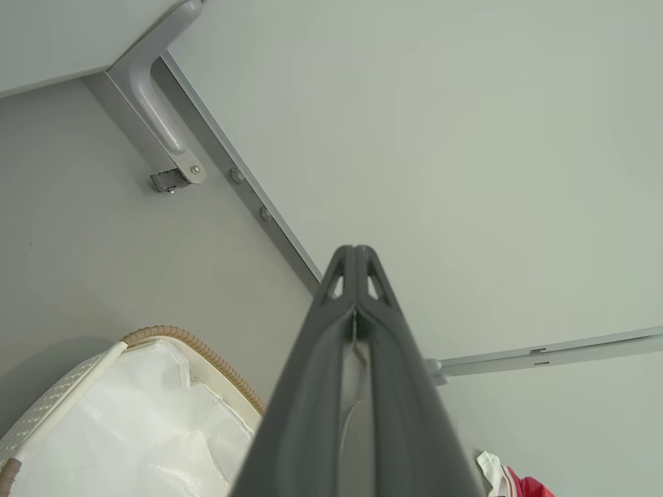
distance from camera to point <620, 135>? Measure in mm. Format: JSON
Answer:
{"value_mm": 472}
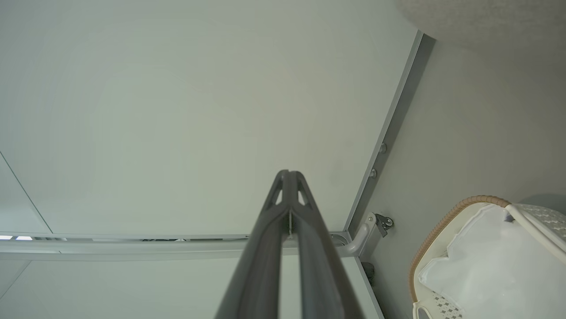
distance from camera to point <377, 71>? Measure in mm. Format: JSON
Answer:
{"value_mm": 599}
